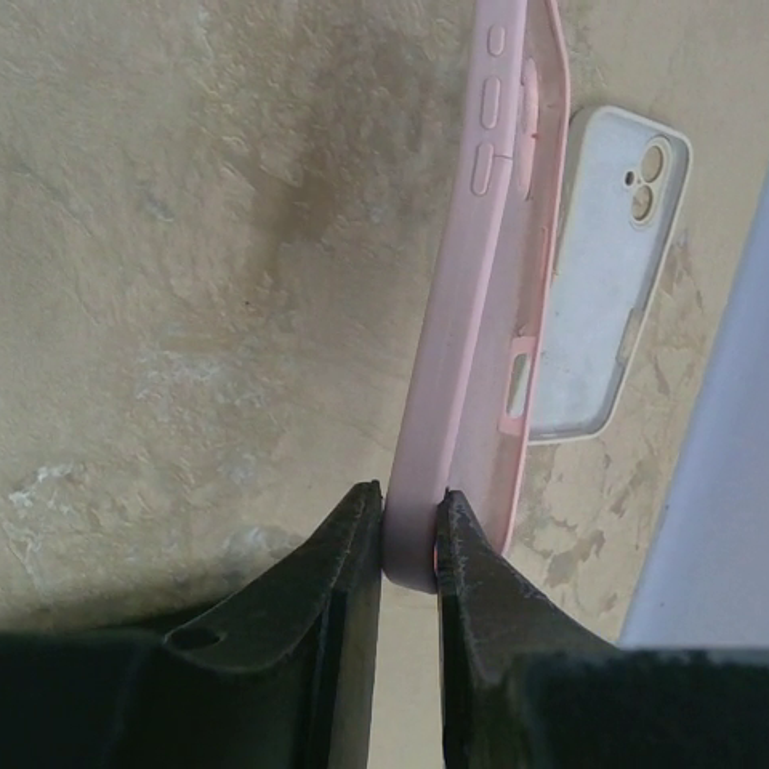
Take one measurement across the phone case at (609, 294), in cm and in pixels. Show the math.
Real size ≈ 15.7 cm
Opposite edges: (591, 434), (634, 115)
Size in the image = √((634 − 591)² + (434 − 115)²) = 322 px
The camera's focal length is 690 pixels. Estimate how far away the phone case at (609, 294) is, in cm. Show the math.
Distance = focal length × real size / size in the image = 690 × 15.7 / 322 = 33.6 cm
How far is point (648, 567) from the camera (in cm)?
47.4
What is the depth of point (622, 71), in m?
0.287
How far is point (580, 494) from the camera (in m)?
0.385
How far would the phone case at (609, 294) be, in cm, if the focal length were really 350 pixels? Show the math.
Distance = focal length × real size / size in the image = 350 × 15.7 / 322 = 17.1 cm
